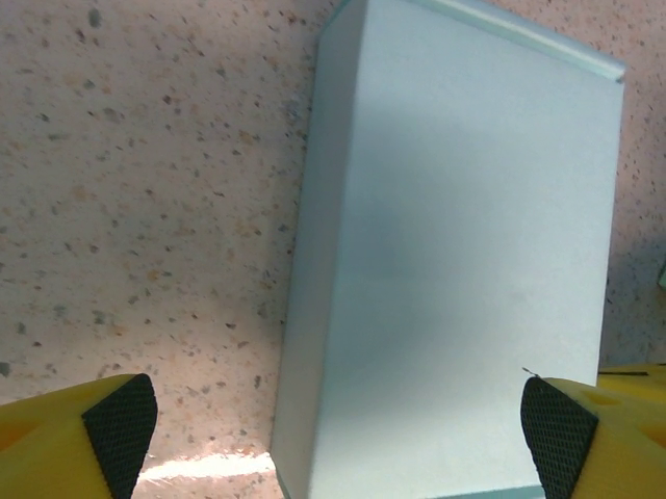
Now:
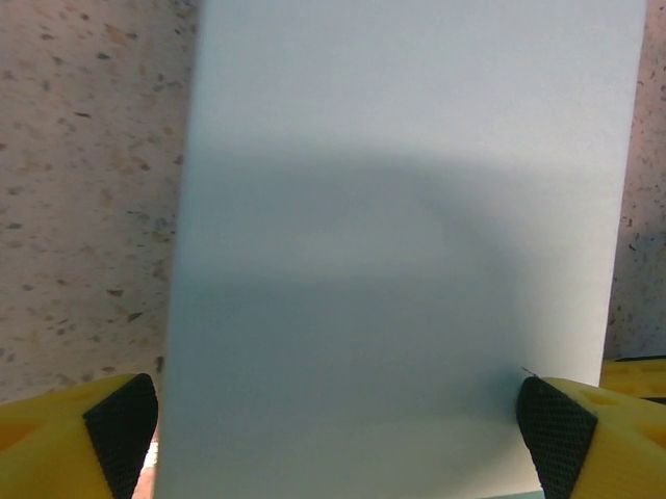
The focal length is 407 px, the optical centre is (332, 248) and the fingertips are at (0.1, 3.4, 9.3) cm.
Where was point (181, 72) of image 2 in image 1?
[288, 162]
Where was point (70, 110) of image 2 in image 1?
[210, 191]
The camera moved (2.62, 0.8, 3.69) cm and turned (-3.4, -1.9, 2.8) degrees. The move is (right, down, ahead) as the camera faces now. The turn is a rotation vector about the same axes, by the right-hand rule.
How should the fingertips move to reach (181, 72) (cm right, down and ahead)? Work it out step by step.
Match in image 1: (288, 162)
Lens distortion: small
With the camera's turn undone = (288, 162) rotated by (3.4, 1.9, -2.8) degrees = (296, 139)
Disparity in x = 296 − 181 = 115 px
Pixels from centre = 296 − 332 = -36 px
Depth = (focal length × move right − pixels from centre × move ahead) / disparity = (407 × 2.62 − (-36) × 3.69) / 115 = (1066.34 − (-132.84)) / 115 = 1199.18 / 115 = 10.4 cm
Right of the camera = (x − centre x) × depth / focal length = (181 − 332) × 10.4 / 407 = -3.9 cm
Down from the camera = (y − centre y) × depth / focal length = (72 − 248) × 10.4 / 407 = -4.5 cm
From the fingertips = (right, down, depth) − fingertips = (-3.9, -4.5, 10.4) − (0.1, 3.4, 9.3) = (-4.0, -7.9, 1.1) cm
Would the fingertips close on that exact spot? no
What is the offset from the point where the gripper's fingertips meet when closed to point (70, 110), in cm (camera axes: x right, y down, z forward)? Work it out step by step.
Match in image 1: (210, 191)
Lens distortion: small
With the camera's turn undone = (210, 191) rotated by (3.4, 1.9, -2.8) degrees = (220, 173)
Disparity in x = 220 − 70 = 150 px
Pixels from centre = 220 − 332 = -112 px
Depth = (focal length × move right − pixels from centre × move ahead) / disparity = (407 × 2.62 − (-112) × 3.69) / 150 = (1066.34 − (-413.28)) / 150 = 1479.62 / 150 = 9.9 cm
Right of the camera ≈ -6.5 cm
Down from the camera ≈ -3.4 cm
From the fingertips = (right, down, depth) − fingertips = (-6.5, -3.4, 9.9) − (0.1, 3.4, 9.3) = (-6.6, -6.8, 0.6) cm
Would the fingertips close on that exact spot? no
